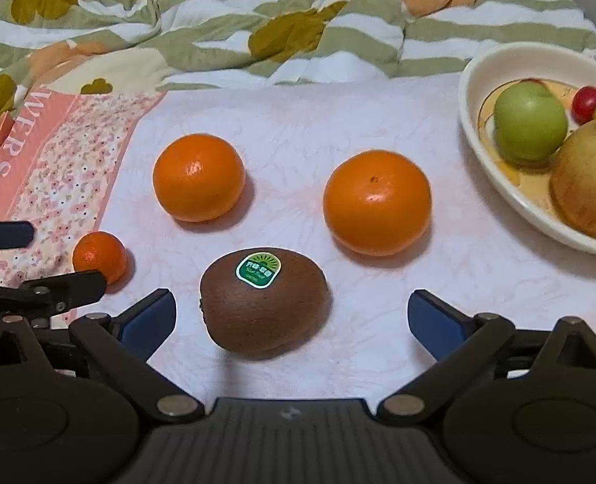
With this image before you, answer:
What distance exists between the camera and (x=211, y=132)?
28.8cm

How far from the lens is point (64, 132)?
325 millimetres

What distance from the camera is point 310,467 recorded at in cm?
4.7

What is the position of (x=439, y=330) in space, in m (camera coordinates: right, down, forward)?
(0.045, 0.029, 0.115)

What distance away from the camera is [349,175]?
198 mm

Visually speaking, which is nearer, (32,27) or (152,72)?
(152,72)

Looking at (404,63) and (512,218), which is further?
(404,63)

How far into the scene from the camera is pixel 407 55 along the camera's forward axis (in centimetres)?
60.1

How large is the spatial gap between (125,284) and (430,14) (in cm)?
74.1

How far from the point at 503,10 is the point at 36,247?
0.882 m

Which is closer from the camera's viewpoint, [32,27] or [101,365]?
[101,365]

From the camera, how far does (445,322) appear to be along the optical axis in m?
0.110

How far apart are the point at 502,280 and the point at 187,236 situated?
0.195 m

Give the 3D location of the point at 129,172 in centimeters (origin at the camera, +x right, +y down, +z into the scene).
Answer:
(-13.1, -5.2, 27.9)

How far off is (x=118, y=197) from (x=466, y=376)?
0.874 feet

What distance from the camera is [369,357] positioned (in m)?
0.193

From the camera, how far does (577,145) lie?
0.177 m
